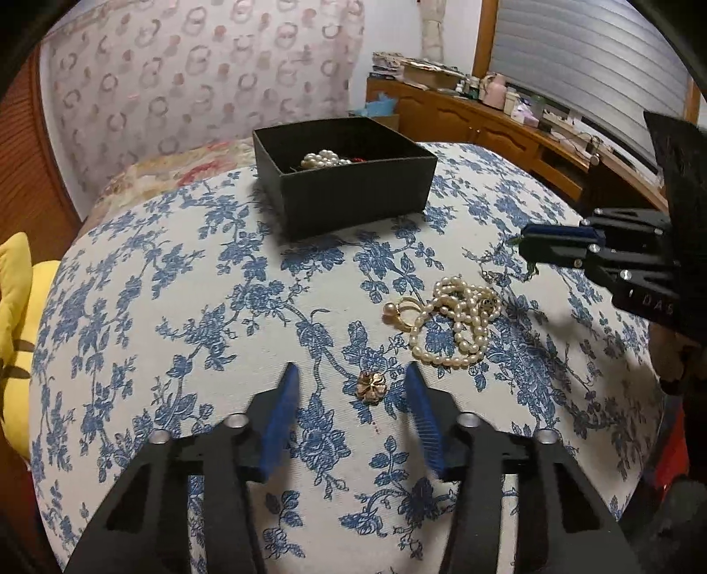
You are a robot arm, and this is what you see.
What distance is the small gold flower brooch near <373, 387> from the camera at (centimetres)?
13.1 centimetres
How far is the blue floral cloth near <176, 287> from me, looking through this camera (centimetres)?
16.5 centimetres
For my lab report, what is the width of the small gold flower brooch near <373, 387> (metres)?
0.016 metres
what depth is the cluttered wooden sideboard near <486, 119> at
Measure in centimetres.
109.1 centimetres
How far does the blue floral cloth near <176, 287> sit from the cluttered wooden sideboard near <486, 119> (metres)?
1.577 metres
